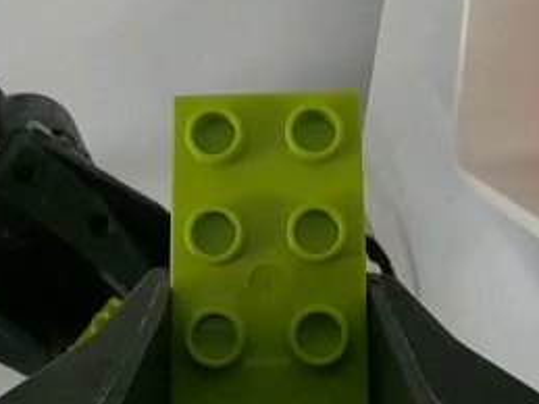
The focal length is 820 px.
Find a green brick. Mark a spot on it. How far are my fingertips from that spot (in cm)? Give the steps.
Where the fingertips would meet: at (274, 283), depth ≈ 14.9 cm
Green brick: at (267, 165), depth ≈ 13.3 cm
Forward = object depth − fingertip depth = 13.3 − 14.9 = -1.6 cm
Right of the fingertips ≈ -0.1 cm
Down from the fingertips ≈ -2.1 cm
Distance = √(forward² + right² + down²) = √((-1.6)² + (-0.1)² + (-2.1)²) = 2.6 cm
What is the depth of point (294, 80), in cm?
90.9
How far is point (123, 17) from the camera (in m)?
0.842
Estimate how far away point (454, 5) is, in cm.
60.8
